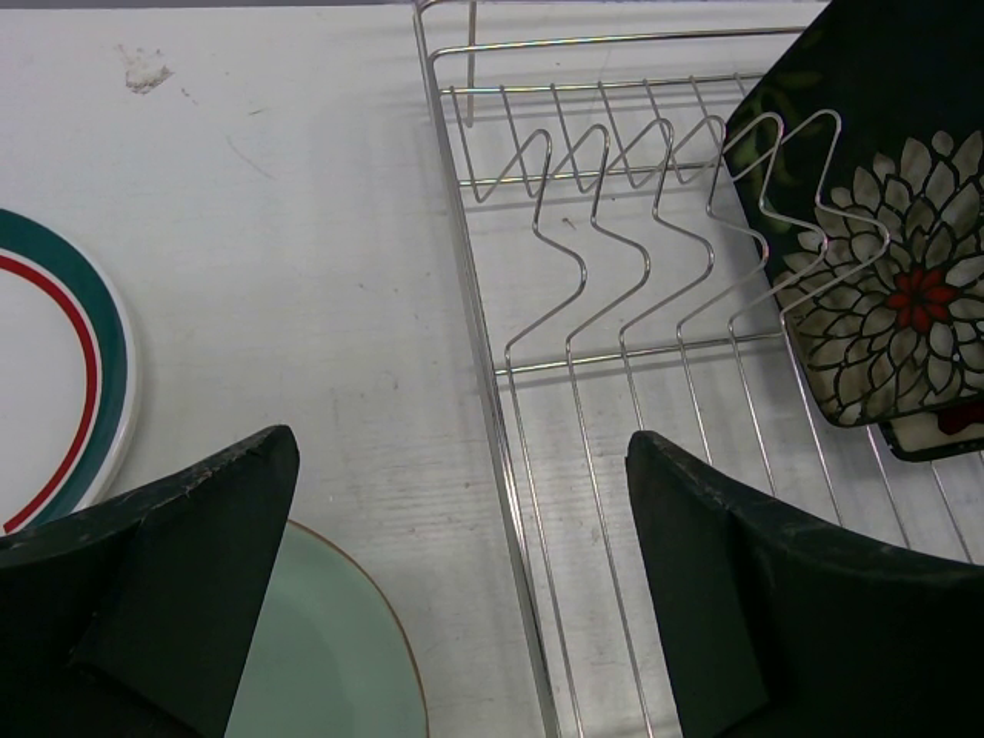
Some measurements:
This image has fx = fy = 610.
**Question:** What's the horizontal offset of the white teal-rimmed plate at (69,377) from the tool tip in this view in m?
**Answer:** Left by 0.193 metres.

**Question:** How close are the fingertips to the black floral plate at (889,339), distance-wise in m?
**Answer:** About 0.238 metres.

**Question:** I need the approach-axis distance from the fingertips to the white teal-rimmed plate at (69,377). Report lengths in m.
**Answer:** About 0.098 metres.

